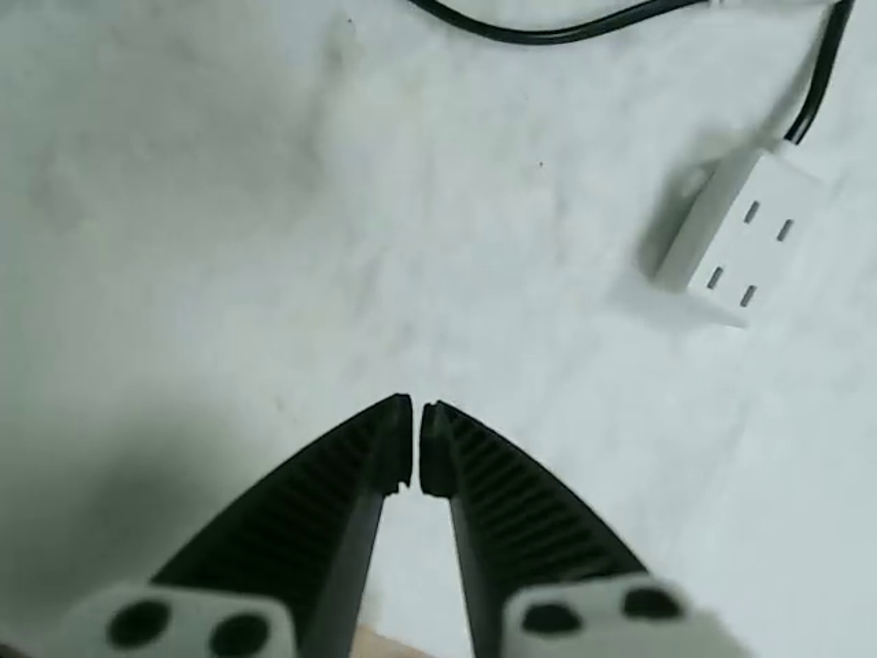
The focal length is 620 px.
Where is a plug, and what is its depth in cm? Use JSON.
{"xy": [735, 246], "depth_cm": 18.5}
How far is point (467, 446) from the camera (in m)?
0.118
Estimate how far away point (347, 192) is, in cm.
19.5
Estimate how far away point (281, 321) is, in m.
0.200
